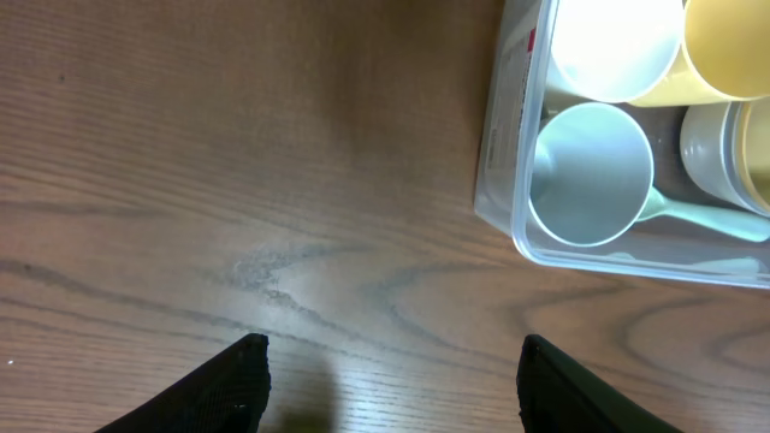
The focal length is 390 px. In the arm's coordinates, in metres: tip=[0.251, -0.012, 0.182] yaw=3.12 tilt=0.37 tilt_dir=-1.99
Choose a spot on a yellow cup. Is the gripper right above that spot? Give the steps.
Yellow cup: at (720, 67)
Going straight down, the gripper lands at: (347, 232)
Gap right in the picture: about 0.215 m
Gap up in the picture: about 0.108 m
Picture right, in the arm's axes = (cos(yaw), sin(yaw)) = (cos(3.12), sin(3.12)) = (-1.000, 0.022)
Picture up, in the arm's axes = (-sin(yaw), cos(yaw)) = (-0.022, -1.000)
Move = gap right * picture right + gap up * picture up = 0.215 * (-1.000, 0.022) + 0.108 * (-0.022, -1.000) = (-0.217, -0.103) m
New position = tip + move = (0.251, -0.012) + (-0.217, -0.103) = (0.034, -0.115) m
Distance to move = sqrt((-0.217)^2 + (-0.103)^2) = 0.240 m
Lined up (within 0.02 m)? 0.240 >= 0.02, so no
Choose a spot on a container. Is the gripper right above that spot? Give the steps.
Container: at (712, 256)
Going straight down, the gripper lands at: (347, 232)
Gap right in the picture: about 0.305 m
Gap up in the picture: about -0.022 m
Picture right, in the arm's axes = (cos(yaw), sin(yaw)) = (cos(3.12), sin(3.12)) = (-1.000, 0.022)
Picture up, in the arm's axes = (-sin(yaw), cos(yaw)) = (-0.022, -1.000)
Move = gap right * picture right + gap up * picture up = 0.305 * (-1.000, 0.022) + (-0.022) * (-0.022, -1.000) = (-0.305, 0.029) m
New position = tip + move = (0.251, -0.012) + (-0.305, 0.029) = (-0.054, 0.017) m
Distance to move = sqrt((-0.305)^2 + 0.029^2) = 0.306 m
Lined up (within 0.02 m)? 0.306 >= 0.02, so no
